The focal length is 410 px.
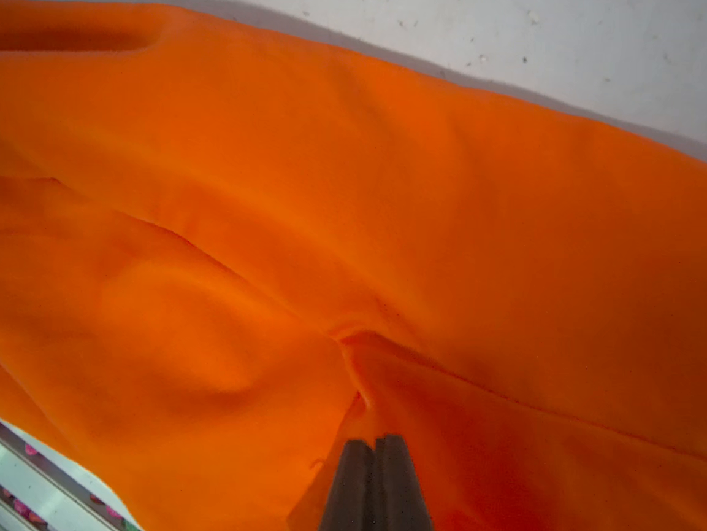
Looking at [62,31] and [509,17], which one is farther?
[62,31]

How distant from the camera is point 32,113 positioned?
14.0 cm

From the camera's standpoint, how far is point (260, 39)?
13.3 centimetres

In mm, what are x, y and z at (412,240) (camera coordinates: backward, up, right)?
(-128, 8, 19)

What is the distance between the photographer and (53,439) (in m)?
0.19

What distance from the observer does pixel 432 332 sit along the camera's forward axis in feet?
0.44

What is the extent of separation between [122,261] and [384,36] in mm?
126

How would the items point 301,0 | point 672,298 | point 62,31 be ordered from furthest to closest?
point 62,31 → point 301,0 → point 672,298

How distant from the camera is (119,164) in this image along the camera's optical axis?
14.0 cm

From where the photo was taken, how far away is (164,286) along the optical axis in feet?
0.52

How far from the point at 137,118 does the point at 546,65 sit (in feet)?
0.43

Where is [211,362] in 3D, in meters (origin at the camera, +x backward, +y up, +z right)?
(-0.156, -0.032, -0.051)

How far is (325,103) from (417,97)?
0.03m

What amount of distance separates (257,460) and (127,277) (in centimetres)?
8.0

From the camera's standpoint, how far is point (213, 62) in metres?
0.13

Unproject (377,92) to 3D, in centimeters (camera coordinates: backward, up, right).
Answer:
(-12.9, 5.3, 0.8)

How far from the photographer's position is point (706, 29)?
0.364ft

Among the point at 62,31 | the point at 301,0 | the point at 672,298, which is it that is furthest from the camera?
the point at 62,31

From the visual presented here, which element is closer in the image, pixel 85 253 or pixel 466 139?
pixel 466 139

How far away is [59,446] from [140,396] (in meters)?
0.06

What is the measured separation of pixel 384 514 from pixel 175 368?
0.11 metres

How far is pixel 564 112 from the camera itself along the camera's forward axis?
0.12 m

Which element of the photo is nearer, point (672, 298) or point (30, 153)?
point (672, 298)
